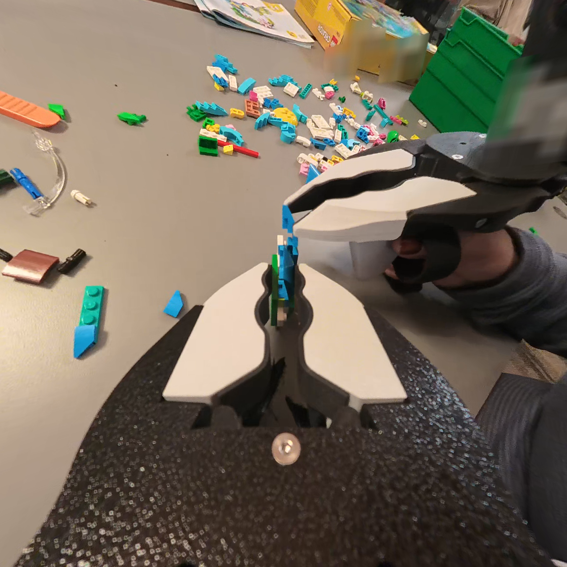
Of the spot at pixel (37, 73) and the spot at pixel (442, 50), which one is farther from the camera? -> spot at pixel (442, 50)
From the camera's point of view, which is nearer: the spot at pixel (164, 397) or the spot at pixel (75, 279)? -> spot at pixel (164, 397)
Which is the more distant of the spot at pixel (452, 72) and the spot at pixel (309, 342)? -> spot at pixel (452, 72)
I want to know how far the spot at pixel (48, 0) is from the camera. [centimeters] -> 23.6
